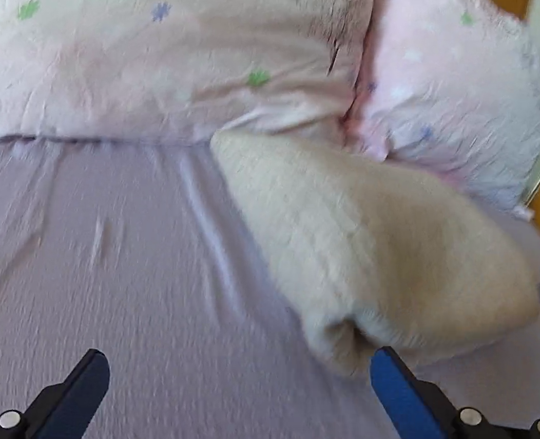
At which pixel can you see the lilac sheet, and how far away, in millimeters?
(89, 289), 157 millimeters

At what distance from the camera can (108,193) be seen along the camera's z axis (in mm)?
226

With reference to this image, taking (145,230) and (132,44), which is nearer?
(145,230)

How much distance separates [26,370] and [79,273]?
0.069 metres

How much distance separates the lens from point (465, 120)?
0.362 meters

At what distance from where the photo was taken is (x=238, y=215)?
23.6cm

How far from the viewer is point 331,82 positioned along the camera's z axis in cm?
33.1

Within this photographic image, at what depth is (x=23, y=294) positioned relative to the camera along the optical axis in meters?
0.138

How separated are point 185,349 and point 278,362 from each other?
0.050 metres

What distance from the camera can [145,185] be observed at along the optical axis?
0.243 m

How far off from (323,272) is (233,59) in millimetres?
234

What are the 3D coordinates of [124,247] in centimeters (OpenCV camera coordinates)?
(-9.4, 1.6, 18.9)

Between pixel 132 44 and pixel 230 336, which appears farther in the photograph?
pixel 132 44

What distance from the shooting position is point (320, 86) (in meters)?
0.323

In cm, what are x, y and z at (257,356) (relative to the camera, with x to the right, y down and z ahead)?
(-0.6, 7.1, 15.5)

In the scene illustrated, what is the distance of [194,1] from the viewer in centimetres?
23.6

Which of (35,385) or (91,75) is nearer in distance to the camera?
(35,385)

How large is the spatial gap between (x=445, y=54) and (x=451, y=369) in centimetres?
37.0
